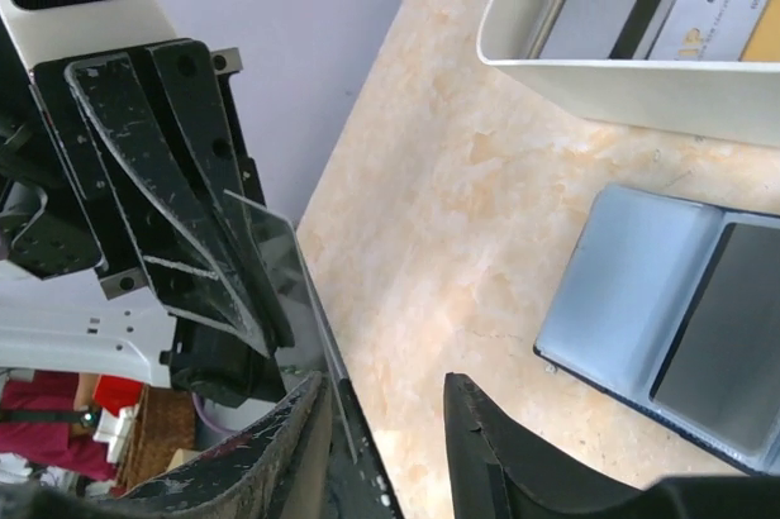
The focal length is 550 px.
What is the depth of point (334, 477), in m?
0.492
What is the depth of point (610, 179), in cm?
31.6
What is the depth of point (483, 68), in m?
0.464
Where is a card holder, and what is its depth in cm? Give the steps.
Pixel: (733, 317)
Edge pixels: (721, 457), (763, 215)
Size in pixels = √((763 − 721)² + (457 − 215)²) = 246 px
Real size ≈ 10.1 cm
Distance = focal length × real size / size in pixels = 550 × 10.1 / 246 = 22.6 cm
